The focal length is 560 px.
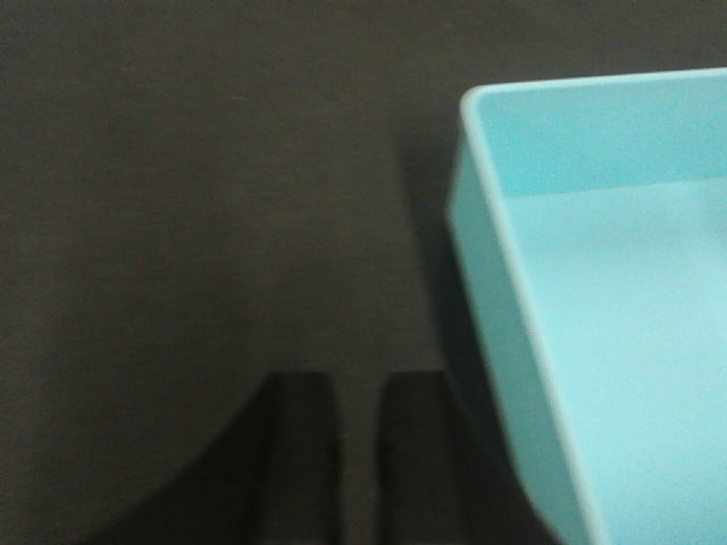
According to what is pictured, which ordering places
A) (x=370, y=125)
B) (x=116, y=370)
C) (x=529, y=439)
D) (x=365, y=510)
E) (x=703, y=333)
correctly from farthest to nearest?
(x=370, y=125) > (x=703, y=333) > (x=116, y=370) > (x=365, y=510) > (x=529, y=439)

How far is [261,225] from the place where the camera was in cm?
34.7

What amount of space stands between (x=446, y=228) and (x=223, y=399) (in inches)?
6.58

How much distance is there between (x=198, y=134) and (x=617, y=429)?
1.014 ft

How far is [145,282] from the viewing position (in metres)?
0.327

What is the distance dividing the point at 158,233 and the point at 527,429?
23.3cm

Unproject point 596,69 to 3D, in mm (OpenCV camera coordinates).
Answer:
(182, -131, 415)

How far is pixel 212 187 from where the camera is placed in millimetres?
356

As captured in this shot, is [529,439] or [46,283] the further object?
[46,283]

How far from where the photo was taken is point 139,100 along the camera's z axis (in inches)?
15.06

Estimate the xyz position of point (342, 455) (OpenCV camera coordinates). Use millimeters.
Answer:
(-3, 109, 293)

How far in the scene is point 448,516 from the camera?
68mm

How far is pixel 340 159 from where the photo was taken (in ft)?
1.215

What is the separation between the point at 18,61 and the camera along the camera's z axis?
39.1 cm

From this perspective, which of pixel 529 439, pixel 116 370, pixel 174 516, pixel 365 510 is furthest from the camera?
pixel 116 370

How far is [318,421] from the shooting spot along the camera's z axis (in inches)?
3.38

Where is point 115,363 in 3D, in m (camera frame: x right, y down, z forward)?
(-0.127, 0.063, 0.307)

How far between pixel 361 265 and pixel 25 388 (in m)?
0.194

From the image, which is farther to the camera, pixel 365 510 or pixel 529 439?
pixel 365 510

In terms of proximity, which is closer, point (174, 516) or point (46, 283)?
point (174, 516)

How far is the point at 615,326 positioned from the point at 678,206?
0.099 meters

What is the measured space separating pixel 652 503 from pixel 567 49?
1.017 feet

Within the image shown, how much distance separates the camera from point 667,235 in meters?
0.355
